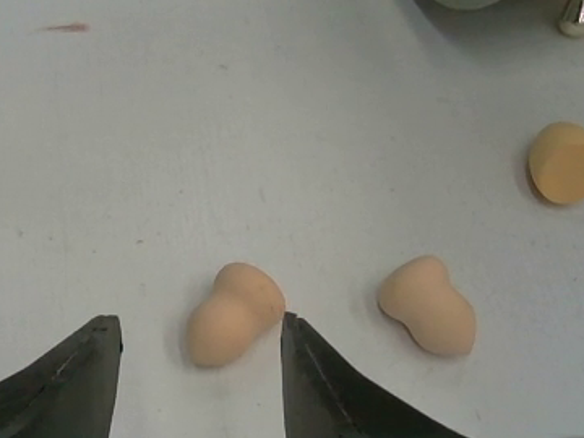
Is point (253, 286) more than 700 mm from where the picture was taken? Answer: no
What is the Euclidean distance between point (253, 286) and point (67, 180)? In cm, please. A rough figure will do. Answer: 13 cm
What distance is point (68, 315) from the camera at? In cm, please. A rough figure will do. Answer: 32 cm
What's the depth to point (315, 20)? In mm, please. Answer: 472 mm
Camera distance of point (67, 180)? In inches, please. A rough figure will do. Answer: 14 in
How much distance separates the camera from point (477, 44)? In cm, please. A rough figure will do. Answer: 49 cm
